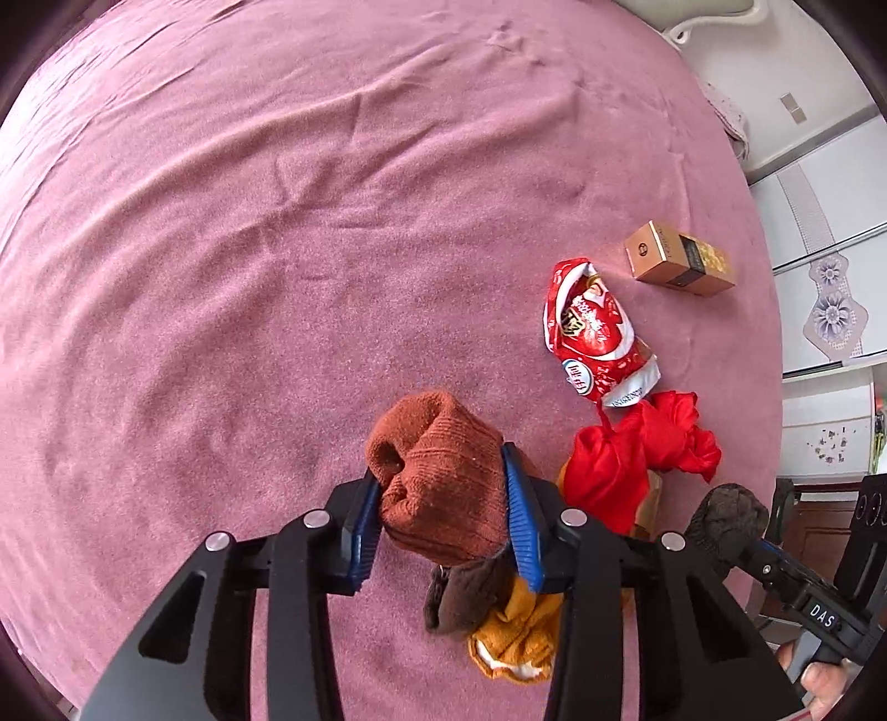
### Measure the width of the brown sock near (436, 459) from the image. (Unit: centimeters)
3.7 cm

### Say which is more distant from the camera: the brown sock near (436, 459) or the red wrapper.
the red wrapper

